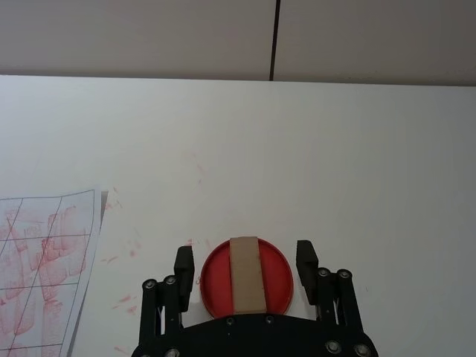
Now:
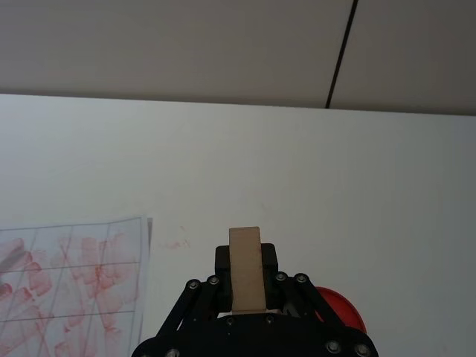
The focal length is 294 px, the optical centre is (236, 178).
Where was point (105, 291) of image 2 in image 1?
[50, 263]
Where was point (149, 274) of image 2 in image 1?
[98, 246]
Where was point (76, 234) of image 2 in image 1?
[25, 207]
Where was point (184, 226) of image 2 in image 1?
[140, 199]
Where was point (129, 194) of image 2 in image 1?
[84, 168]
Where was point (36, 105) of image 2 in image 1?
out of view
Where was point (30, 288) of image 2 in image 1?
out of view
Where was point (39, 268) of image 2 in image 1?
out of view
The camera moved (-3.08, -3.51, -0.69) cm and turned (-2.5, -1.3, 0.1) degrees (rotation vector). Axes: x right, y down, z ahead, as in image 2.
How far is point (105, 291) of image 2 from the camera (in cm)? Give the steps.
Same point in image 1: (50, 263)
Lens distortion: small
With the camera's turn undone = (50, 263) rotated by (2.5, 1.3, -0.1) degrees = (61, 249)
Parallax in x = 61 − 105 = -44 px
Pixels from centre = 61 − 236 = -175 px
Depth = (focal length × move right − pixels from centre × move ahead) ÷ parallax = (294 × (-3.08) − (-175) × (-0.69)) ÷ (-44) = (-905.52 − 120.75) ÷ (-44) = -1026.27 ÷ (-44) = 23.3 cm
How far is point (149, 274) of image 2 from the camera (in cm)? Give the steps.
Same point in image 1: (98, 246)
Lens distortion: small
With the camera's turn undone = (98, 246) rotated by (2.5, 1.3, -0.1) degrees = (107, 232)
Parallax in x = 107 − 149 = -42 px
Pixels from centre = 107 − 236 = -129 px
Depth = (focal length × move right − pixels from centre × move ahead) ÷ parallax = (294 × (-3.08) − (-129) × (-0.69)) ÷ (-42) = (-905.52 − 89.01) ÷ (-42) = -994.53 ÷ (-42) = 23.7 cm
